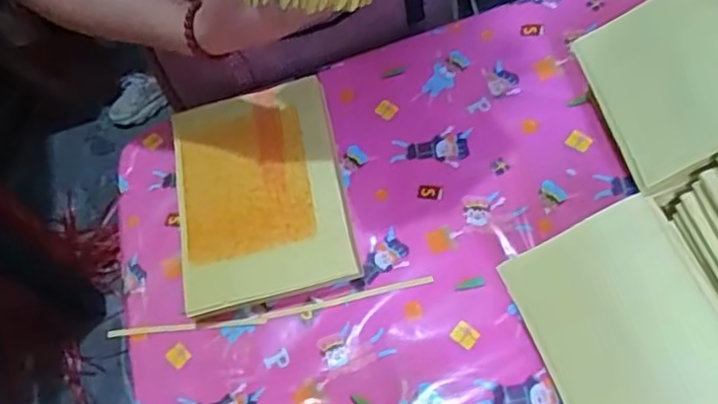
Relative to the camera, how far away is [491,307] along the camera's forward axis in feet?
1.913

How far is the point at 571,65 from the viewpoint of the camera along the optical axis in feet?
2.219

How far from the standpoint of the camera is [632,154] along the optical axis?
550 millimetres

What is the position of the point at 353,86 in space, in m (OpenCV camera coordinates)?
(-0.006, -0.122, 0.717)

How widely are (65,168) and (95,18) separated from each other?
1.336m

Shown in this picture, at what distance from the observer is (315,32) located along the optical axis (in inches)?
29.20

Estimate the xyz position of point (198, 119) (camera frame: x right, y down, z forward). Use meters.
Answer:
(-0.169, -0.087, 0.719)

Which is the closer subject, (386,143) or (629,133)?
(629,133)

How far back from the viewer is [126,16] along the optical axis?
0.585 metres

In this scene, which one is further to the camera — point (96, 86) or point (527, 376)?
point (96, 86)

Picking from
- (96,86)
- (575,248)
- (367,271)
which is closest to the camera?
(575,248)

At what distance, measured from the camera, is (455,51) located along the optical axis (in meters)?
0.706

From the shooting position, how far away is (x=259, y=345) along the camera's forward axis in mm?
607

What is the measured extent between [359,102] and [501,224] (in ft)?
0.651

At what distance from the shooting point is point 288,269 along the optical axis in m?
0.615

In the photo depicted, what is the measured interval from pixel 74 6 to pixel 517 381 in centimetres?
49.6

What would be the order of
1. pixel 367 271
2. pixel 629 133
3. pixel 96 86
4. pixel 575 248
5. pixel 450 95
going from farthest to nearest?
pixel 96 86, pixel 450 95, pixel 367 271, pixel 629 133, pixel 575 248

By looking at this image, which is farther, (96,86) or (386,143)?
(96,86)

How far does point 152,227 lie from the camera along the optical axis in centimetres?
69.3

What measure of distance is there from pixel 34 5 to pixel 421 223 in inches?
15.96

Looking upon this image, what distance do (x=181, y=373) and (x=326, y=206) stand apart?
0.200 meters

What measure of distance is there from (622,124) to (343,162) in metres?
0.259

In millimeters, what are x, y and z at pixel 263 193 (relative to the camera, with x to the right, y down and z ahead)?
(-92, -8, 657)
